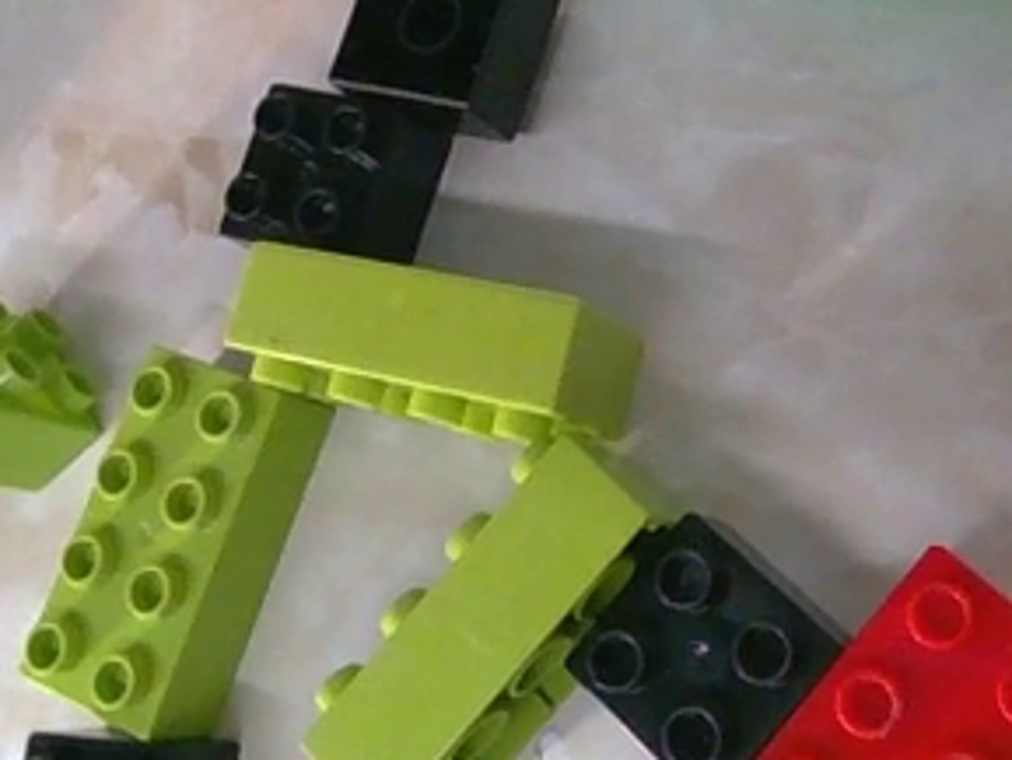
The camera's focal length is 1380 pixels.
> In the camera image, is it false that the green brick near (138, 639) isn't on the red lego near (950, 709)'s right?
no
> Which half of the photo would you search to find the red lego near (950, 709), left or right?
right
